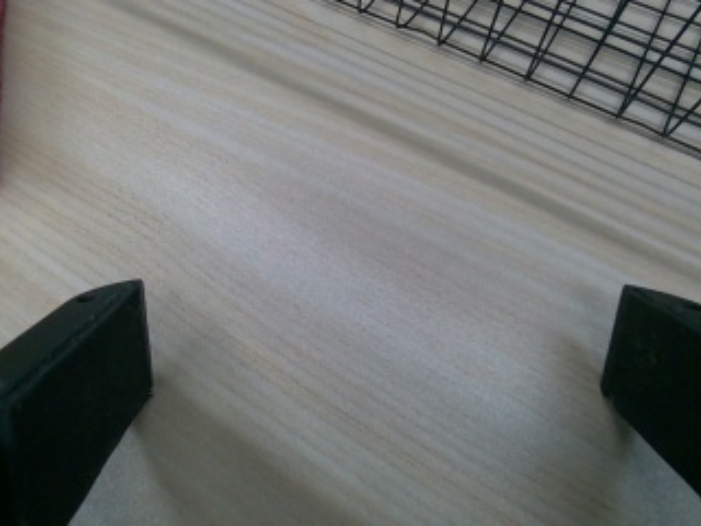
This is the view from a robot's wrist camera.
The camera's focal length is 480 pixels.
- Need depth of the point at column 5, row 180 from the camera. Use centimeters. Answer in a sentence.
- The distance from the camera to the point at column 5, row 180 is 11.9 centimeters.
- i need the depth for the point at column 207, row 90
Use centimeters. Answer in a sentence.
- The photo places the point at column 207, row 90 at a depth of 13.5 centimeters.
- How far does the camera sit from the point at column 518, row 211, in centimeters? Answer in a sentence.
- The point at column 518, row 211 sits 12.1 centimeters from the camera.
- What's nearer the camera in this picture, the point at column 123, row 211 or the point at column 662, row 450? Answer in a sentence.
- Of the point at column 662, row 450 and the point at column 123, row 211, the one nearer the lens is the point at column 662, row 450.
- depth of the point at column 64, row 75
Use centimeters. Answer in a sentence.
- From the lens, the point at column 64, row 75 is about 13.5 centimeters away.
